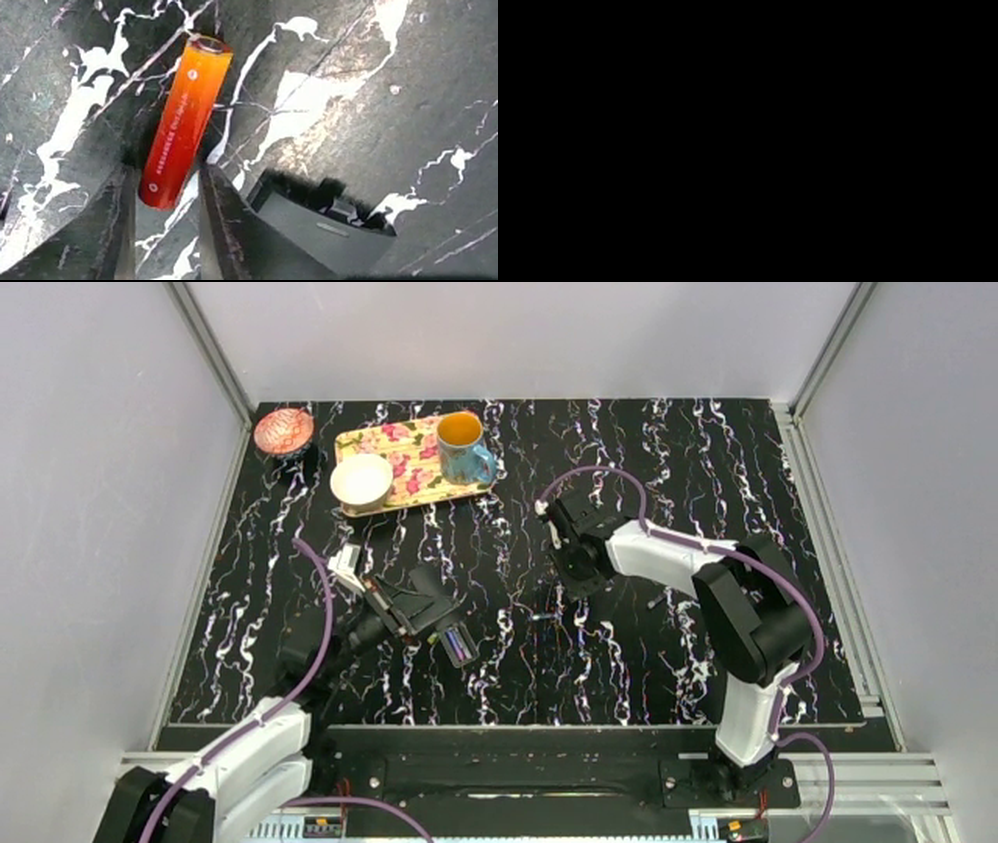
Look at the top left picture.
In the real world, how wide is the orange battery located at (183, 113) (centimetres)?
Just about 1.0cm.
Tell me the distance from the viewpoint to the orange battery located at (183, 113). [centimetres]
Approximately 13.3cm.
